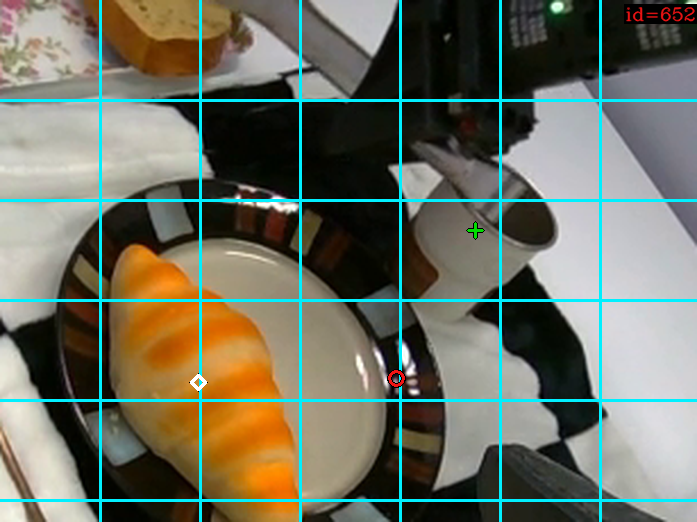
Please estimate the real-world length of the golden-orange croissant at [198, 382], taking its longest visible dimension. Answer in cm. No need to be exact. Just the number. 14
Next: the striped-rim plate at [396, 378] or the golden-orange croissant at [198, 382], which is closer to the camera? golden-orange croissant
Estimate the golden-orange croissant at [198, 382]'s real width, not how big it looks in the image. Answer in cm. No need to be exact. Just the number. 7
